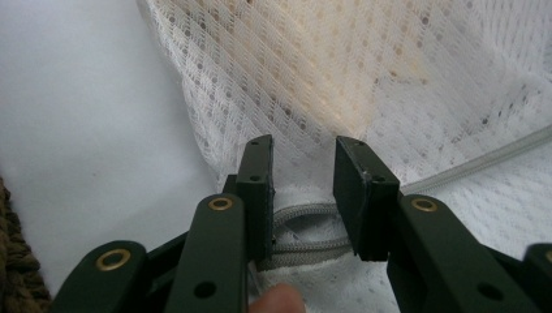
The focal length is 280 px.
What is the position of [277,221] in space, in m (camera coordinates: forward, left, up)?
(0.091, -0.001, -0.021)

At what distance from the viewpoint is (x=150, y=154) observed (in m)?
0.116

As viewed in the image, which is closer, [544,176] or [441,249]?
[441,249]

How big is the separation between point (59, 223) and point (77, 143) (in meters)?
0.034

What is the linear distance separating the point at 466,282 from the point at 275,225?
54 millimetres

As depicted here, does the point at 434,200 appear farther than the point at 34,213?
No

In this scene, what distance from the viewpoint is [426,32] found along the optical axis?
0.484ft

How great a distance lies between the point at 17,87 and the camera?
0.124 meters

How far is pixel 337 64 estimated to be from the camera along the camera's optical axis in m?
0.128

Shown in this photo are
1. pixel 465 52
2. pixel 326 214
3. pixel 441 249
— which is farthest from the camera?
pixel 465 52

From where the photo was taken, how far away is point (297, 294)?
0.260 feet

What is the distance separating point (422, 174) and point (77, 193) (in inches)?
5.16

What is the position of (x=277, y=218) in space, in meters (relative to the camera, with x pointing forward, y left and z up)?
(0.090, -0.001, -0.020)

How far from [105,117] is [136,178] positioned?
3.4 centimetres

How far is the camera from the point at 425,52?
0.481 feet

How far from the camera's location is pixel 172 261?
0.217 feet

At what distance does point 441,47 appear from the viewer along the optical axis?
0.149 metres

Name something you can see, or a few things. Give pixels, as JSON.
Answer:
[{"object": "grey cord", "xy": [309, 209]}]
